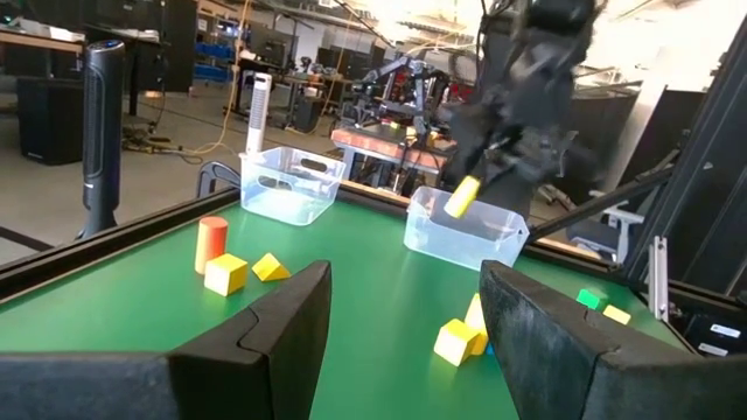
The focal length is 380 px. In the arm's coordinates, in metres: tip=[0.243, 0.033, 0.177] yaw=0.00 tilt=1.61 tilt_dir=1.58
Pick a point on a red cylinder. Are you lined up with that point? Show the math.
Red cylinder: pixel (210, 237)
Where the gripper would land, going straight down: below the image
Error right in the image ≈ -0.166 m
Error up in the image ≈ 0.286 m
Image right, in the arm's axes = (cos(yaw), sin(yaw)) = (cos(0.00), sin(0.00)) = (1.000, 0.000)
Image up, in the arm's axes = (-sin(yaw), cos(yaw)) = (0.000, 1.000)
Move = error right × image right + error up × image up = -0.166 × (1.000, 0.000) + 0.286 × (0.000, 1.000) = (-0.166, 0.286) m
New position = tip + move = (0.243, 0.033) + (-0.166, 0.286) = (0.077, 0.319) m
Length of the move = √((-0.166)² + 0.286²) = 0.331 m
Lined up (within 0.02 m)? 0.331 ≥ 0.02, so no
